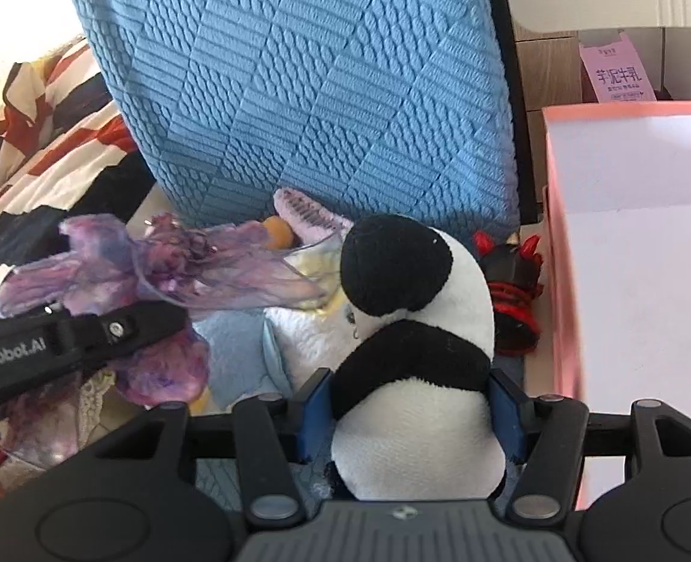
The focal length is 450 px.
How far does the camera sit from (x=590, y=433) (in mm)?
79

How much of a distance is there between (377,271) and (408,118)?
9.05 inches

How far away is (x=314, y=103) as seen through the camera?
1.047ft

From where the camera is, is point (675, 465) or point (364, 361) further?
point (364, 361)

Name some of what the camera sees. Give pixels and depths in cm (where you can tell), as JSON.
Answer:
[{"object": "blue textured cushion", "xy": [304, 50], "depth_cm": 29.1}, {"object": "pink box", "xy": [562, 321]}, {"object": "black-and-white plush penguin", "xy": [412, 357], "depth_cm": 11.3}]

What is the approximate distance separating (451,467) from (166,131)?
1.190 feet

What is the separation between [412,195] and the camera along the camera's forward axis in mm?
361

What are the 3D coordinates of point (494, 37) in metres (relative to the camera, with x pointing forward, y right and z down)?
(0.247, 0.091, -0.159)

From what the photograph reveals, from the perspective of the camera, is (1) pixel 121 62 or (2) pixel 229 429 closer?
(2) pixel 229 429

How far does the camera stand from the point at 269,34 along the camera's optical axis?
0.288 metres

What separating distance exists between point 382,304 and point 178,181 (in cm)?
33.6

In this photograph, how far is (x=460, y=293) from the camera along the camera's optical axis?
122 mm

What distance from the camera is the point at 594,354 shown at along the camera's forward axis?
0.917 ft

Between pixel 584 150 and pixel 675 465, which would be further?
pixel 584 150

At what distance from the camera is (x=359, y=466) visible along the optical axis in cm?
11.3

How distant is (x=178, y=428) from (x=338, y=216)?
1.028 ft

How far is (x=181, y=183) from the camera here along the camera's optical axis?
39.3 centimetres

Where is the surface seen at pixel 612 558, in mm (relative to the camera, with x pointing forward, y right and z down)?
(41, 32, 36)
